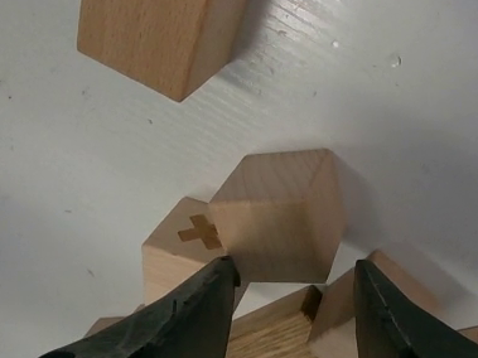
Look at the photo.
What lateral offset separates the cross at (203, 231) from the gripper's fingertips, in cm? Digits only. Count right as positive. -3.1
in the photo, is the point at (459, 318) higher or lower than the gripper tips lower
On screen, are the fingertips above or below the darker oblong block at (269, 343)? above
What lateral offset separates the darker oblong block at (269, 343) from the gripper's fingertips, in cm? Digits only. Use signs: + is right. -1.1
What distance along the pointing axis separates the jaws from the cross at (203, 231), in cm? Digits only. 1.9
